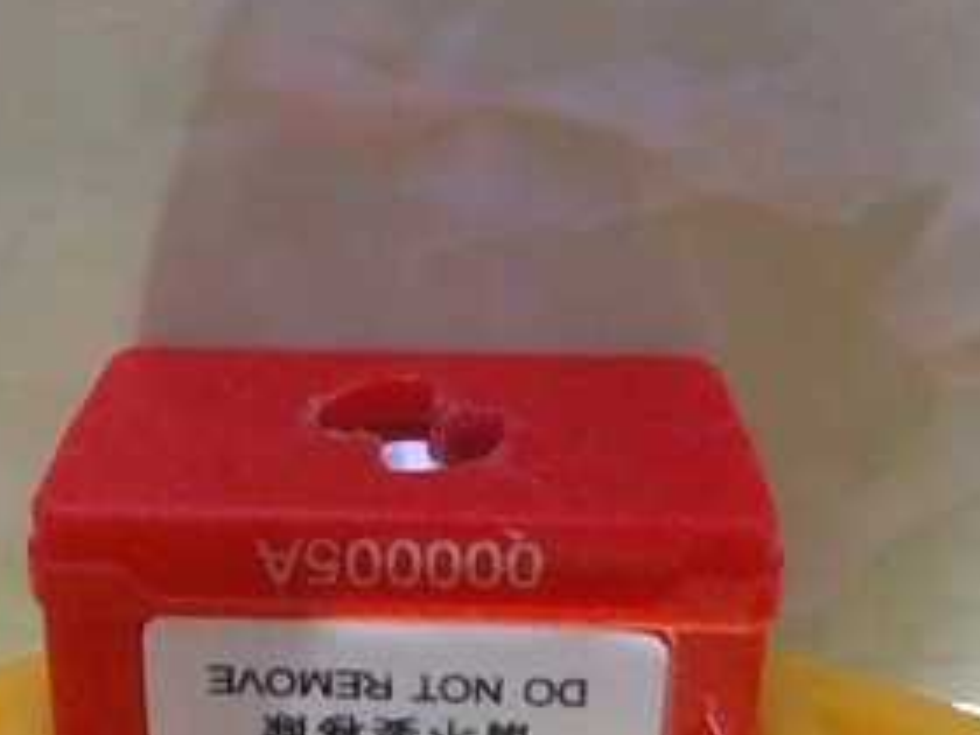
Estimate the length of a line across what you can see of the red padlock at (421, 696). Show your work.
True size ≈ 3.7 cm
Edges: (54, 696), (757, 696)
Apparent size = 757 - 54 = 703 px
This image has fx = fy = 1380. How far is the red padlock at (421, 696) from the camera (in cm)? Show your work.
Distance = focal length * true size / apparent size = 1380 * 3.7 / 703 = 7.3 cm
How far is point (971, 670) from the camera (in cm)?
9.3
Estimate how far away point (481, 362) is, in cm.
8.6
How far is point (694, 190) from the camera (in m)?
0.083
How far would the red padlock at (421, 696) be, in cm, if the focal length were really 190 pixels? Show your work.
Distance = focal length * true size / apparent size = 190 * 3.7 / 703 = 1.0 cm
